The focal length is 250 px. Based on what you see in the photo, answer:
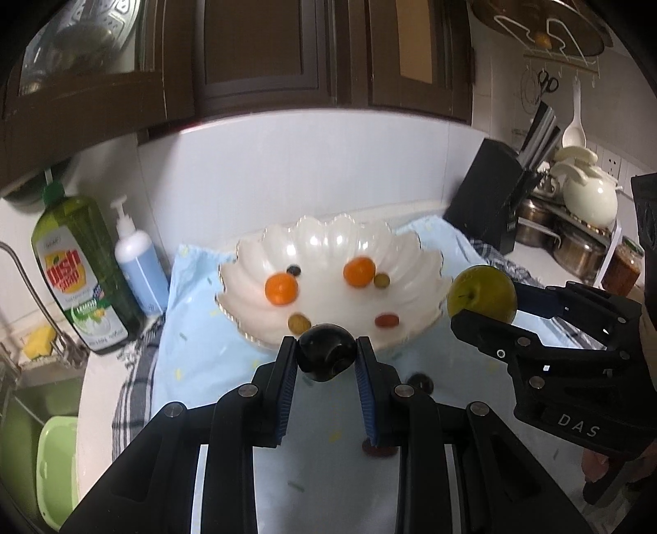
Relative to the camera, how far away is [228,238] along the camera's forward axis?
38.5cm

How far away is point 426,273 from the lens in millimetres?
315

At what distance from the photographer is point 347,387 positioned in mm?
238

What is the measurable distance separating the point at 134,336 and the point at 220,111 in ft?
1.37

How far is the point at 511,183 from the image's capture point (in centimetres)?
33.9

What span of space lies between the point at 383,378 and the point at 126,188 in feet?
1.28

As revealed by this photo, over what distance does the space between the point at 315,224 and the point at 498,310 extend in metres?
0.33

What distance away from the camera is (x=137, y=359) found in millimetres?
246

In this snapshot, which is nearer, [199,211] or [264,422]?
[264,422]

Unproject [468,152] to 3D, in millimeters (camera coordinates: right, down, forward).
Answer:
(356, -316, 500)

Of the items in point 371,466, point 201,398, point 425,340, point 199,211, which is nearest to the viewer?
point 371,466

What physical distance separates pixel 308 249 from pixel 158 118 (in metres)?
0.30

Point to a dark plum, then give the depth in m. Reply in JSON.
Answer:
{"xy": [327, 357], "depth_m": 0.106}

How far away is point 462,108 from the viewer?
19.37 inches

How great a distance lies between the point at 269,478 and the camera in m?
0.16

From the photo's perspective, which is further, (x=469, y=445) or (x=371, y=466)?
(x=371, y=466)

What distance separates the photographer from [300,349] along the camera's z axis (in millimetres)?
111

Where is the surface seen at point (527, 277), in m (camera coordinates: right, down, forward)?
(0.391, -0.003, 0.375)
